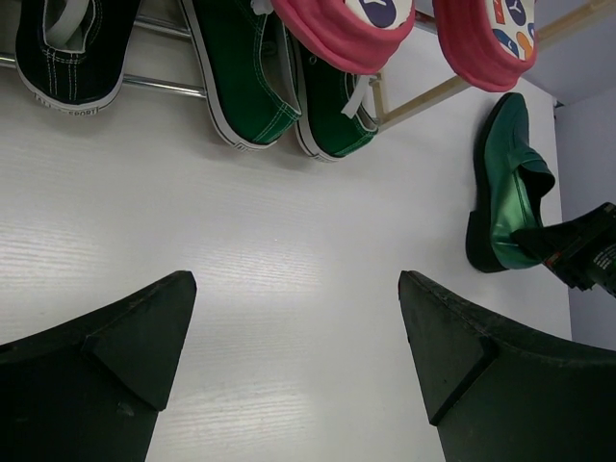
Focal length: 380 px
**Question:** How far forward until the jaws are level with the green sneaker near (253, 113)?
**Answer:** About 19.3 centimetres

**Question:** Looking at the image, how far left or right of the fingertips is the green sneaker near (253, 113)?
**Answer:** 4.0 centimetres left

**Question:** In gripper-forward terms, how far away is the chrome rod near (166, 89) from the tips?
**Answer:** About 22.9 centimetres

**Question:** tool tip to the dark sneaker near (71, 43), distance please
**Answer:** About 21.2 centimetres

**Question:** Test item: indicate whether the chrome rod near (166, 89) is located left or right of the gripper.
**Answer:** Left

